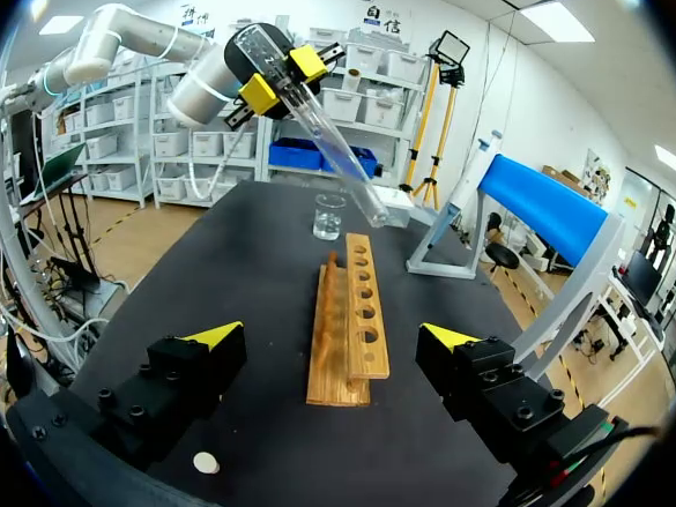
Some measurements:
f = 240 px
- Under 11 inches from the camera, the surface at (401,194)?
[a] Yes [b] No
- [b]
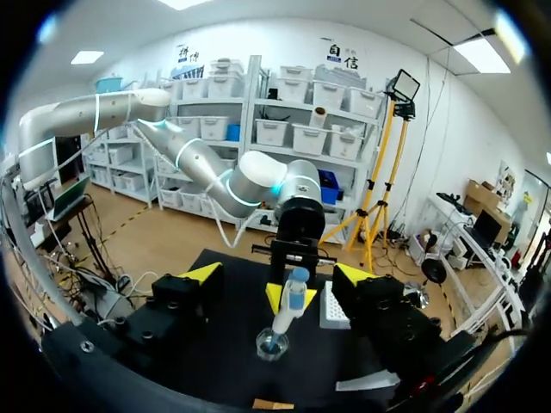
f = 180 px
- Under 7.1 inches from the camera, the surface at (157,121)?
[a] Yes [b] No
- [b]
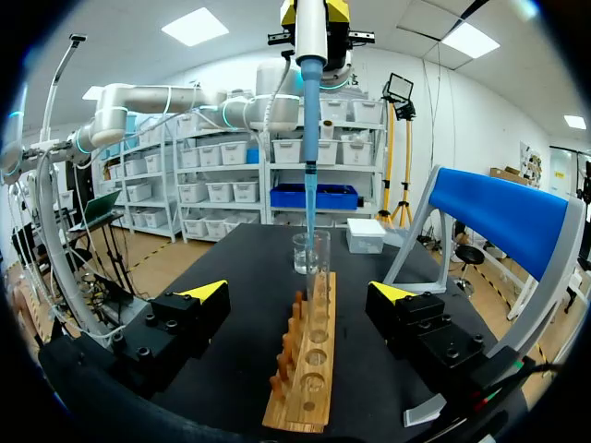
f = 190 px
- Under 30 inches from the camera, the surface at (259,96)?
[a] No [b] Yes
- [b]
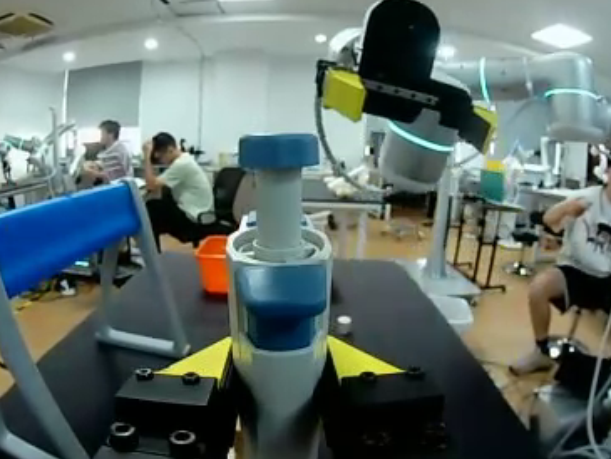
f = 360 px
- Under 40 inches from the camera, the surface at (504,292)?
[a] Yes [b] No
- [b]
